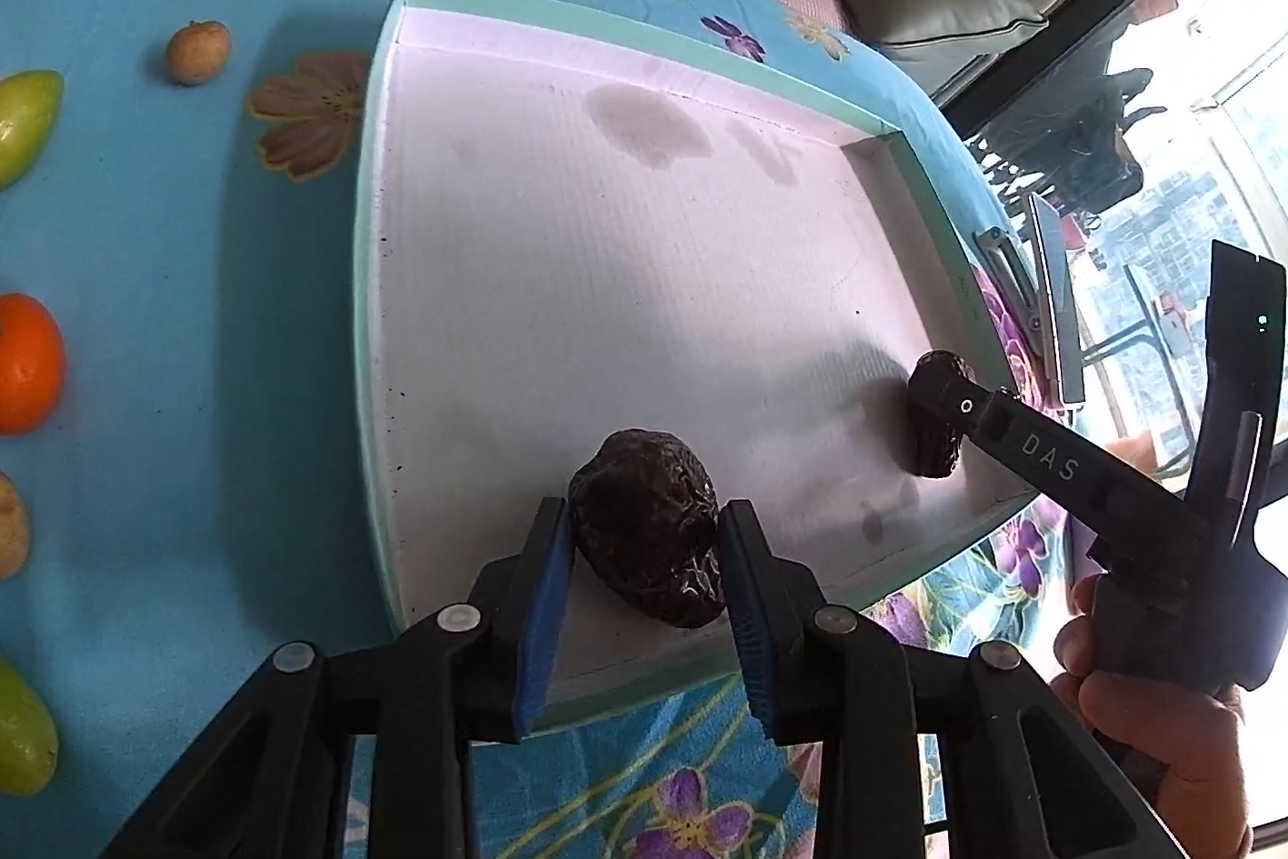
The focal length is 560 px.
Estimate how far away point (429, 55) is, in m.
0.180
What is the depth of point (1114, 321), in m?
1.707
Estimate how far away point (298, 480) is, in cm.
11.3
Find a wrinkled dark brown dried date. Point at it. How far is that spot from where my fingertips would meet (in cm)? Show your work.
Where the fingertips would meet: at (638, 512), depth ≈ 13.1 cm
Wrinkled dark brown dried date: at (642, 504), depth ≈ 11.5 cm
Ahead = object depth − fingertip depth = 11.5 − 13.1 = -1.6 cm
Right of the fingertips ≈ 0.1 cm
Down from the fingertips ≈ -0.6 cm
Straight-line distance = √(ahead² + right² + down²) = √((-1.6)² + 0.1² + (-0.6)²) = 1.7 cm
